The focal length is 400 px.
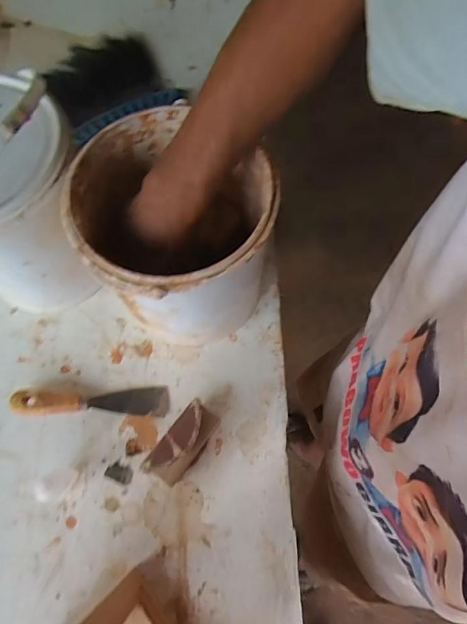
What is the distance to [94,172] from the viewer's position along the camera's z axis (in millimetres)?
373

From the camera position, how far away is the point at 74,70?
0.619m

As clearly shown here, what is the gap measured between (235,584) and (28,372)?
0.324 meters

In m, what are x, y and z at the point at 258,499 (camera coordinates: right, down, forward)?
(0.026, 0.198, 0.430)

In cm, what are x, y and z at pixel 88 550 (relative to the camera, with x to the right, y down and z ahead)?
(-15.0, 24.4, 41.3)

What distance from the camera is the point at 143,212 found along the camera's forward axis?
0.340 metres

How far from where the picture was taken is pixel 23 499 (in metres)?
0.428

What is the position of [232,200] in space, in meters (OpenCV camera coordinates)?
(-0.001, -0.130, 0.465)

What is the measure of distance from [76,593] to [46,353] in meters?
0.254

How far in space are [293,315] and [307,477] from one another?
538 millimetres

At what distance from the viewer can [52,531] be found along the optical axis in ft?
1.373

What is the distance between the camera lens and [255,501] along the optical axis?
429mm

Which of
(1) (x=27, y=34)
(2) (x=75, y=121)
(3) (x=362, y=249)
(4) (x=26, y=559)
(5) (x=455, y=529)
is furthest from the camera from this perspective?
(3) (x=362, y=249)

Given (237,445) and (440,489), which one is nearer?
(440,489)

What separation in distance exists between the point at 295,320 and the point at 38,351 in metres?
1.078

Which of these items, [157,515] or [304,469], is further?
[304,469]

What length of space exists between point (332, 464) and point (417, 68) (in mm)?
443

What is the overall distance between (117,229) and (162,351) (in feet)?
0.502

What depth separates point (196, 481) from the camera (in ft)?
1.429

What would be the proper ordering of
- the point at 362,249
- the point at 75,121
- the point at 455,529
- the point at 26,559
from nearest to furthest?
the point at 455,529 < the point at 26,559 < the point at 75,121 < the point at 362,249

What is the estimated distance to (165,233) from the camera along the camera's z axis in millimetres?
352

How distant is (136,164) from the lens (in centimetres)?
41.3

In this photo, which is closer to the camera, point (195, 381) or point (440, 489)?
point (440, 489)
